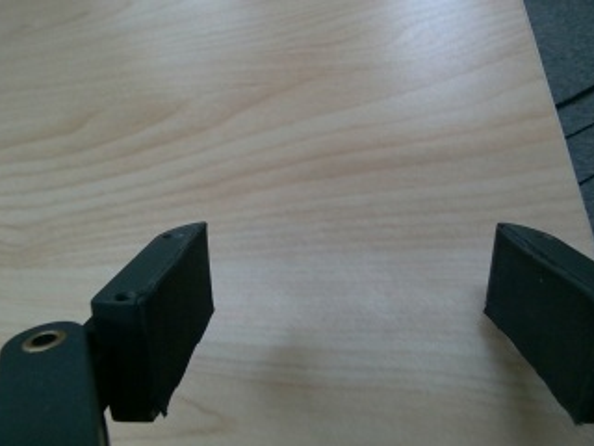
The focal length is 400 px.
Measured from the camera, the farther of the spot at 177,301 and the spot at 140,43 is the spot at 140,43.
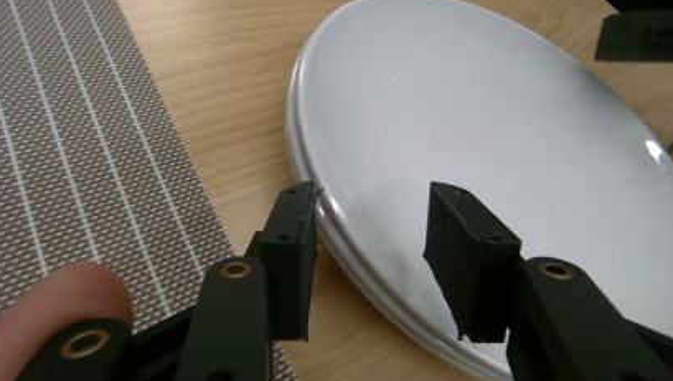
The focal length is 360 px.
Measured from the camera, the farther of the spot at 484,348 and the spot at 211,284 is the spot at 484,348.
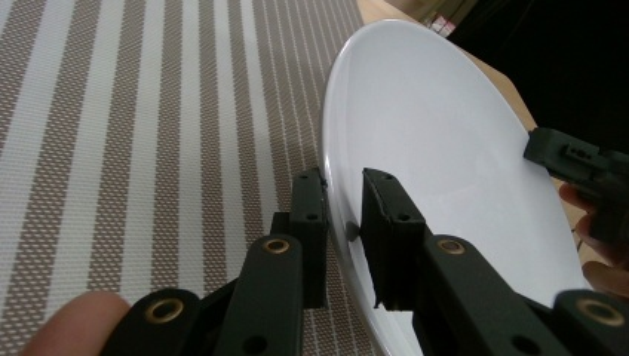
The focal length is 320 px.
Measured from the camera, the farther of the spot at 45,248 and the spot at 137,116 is the spot at 137,116.
